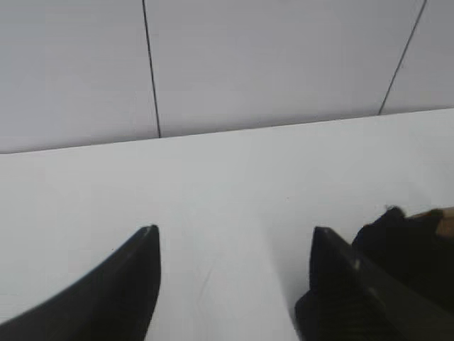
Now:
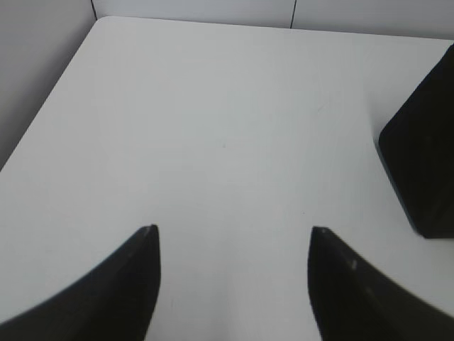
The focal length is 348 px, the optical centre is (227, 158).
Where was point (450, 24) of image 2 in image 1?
[338, 96]
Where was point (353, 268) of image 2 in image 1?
on the gripper
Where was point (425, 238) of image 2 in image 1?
out of view
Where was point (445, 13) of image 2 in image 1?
[331, 86]
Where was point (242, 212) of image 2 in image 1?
out of view
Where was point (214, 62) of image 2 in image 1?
[46, 207]
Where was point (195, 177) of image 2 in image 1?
out of view
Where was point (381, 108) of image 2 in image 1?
[286, 238]
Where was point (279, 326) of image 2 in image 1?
out of view
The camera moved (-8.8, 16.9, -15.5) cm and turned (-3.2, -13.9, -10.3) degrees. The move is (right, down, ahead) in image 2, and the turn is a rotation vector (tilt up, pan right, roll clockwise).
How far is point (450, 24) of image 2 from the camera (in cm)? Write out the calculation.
In image 1: (338, 96)
Lens distortion: small
Corrected for the turn = (338, 96) rotated by (3.2, 13.9, 10.3) degrees = (456, 99)
Disparity in y = 99 - 24 = 75 px
Pixels from centre = 99 - 158 = -59 px
Depth = (focal length * move down - pixels from centre * move ahead) / disparity = (348 * 16.9 - (-59) * (-15.5)) / 75 = (5881.2 - 914.5) / 75 = 4966.7 / 75 = 66.2 cm
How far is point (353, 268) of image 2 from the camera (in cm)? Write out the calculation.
In image 1: it moves with the camera, so can't triangulate
Estimated depth: about 9.0 cm
